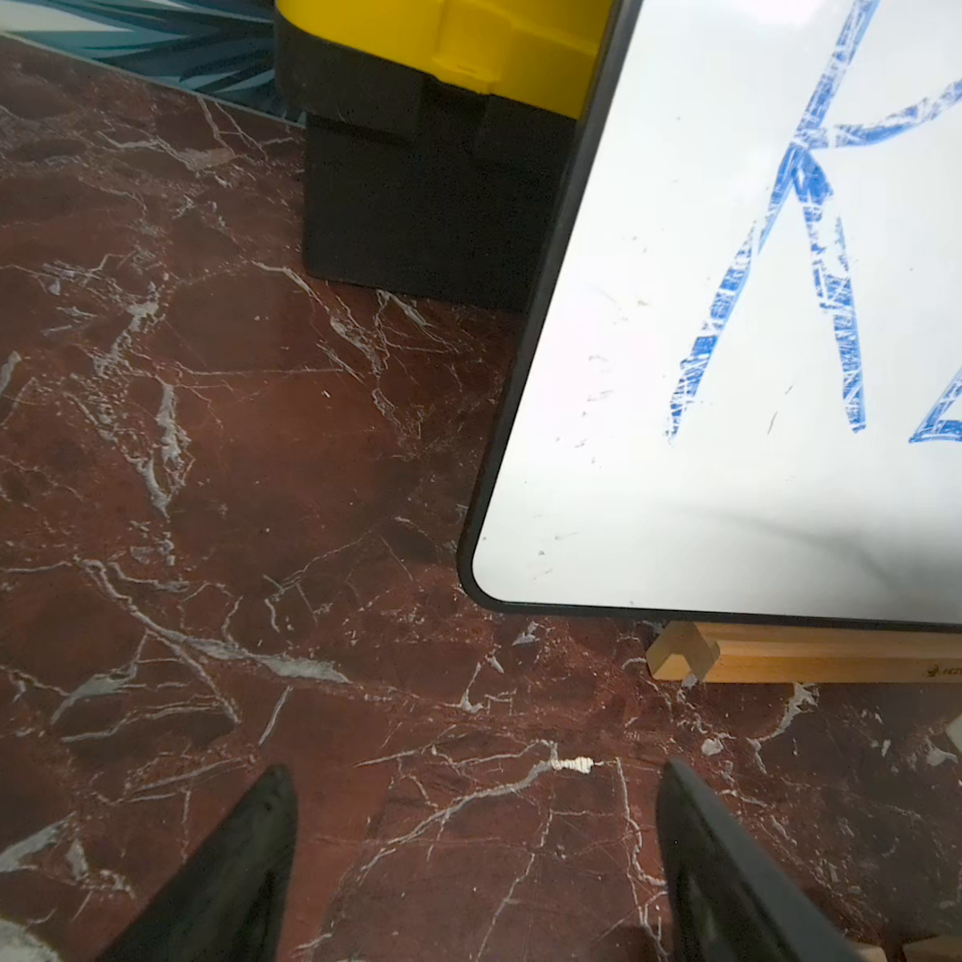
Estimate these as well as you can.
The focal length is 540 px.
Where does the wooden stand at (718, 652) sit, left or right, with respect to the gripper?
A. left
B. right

B

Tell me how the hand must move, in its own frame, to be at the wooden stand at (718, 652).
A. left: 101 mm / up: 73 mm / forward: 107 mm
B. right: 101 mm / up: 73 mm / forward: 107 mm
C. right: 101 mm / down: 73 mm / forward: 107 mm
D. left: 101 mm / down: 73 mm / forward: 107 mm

C

